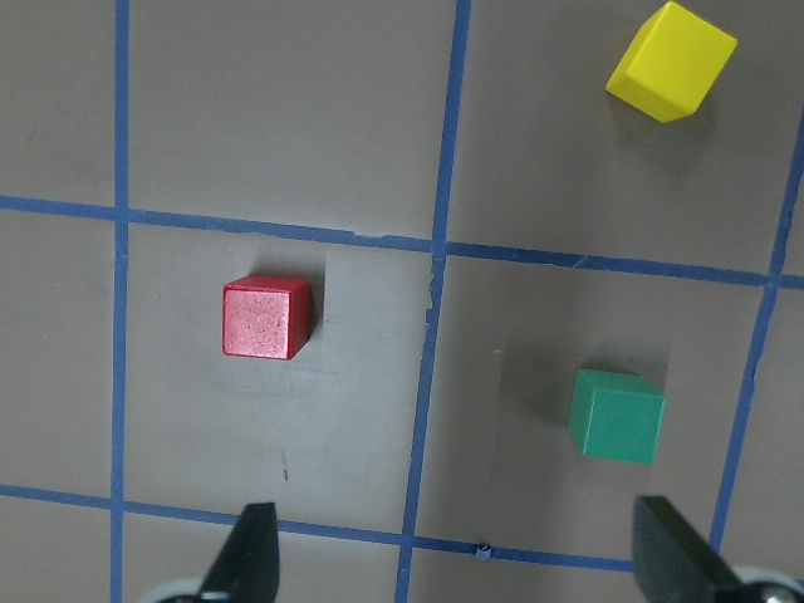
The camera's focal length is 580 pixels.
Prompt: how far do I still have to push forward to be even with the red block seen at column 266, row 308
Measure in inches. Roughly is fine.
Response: Still 9 inches.

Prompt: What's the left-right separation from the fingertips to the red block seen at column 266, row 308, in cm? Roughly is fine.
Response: 11 centimetres to the left, more or less.

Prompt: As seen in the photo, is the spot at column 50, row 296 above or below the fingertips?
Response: The spot at column 50, row 296 appears above the fingertips in the photo.

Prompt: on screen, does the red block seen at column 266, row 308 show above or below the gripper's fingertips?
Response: The red block seen at column 266, row 308 appears above the gripper's fingertips in the picture.

